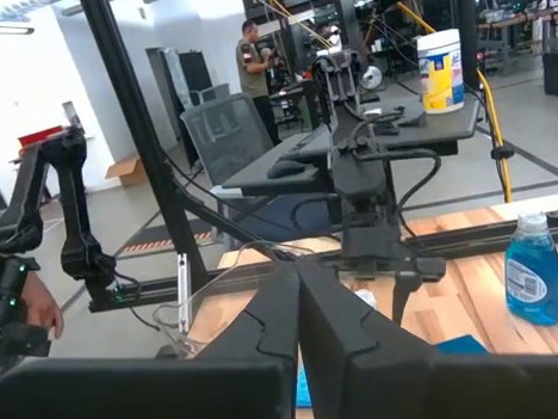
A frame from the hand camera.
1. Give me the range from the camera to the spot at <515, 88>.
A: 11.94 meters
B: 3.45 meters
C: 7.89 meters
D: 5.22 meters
D
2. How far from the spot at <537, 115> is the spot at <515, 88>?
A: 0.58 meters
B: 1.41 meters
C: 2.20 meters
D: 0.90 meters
B
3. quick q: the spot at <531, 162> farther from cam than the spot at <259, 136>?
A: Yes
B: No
A
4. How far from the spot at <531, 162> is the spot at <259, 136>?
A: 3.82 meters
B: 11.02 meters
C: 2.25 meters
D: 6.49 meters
C
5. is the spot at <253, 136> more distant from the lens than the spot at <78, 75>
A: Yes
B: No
B
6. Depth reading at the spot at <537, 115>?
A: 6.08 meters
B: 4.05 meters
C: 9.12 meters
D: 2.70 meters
B
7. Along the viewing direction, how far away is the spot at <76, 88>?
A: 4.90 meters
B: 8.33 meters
A
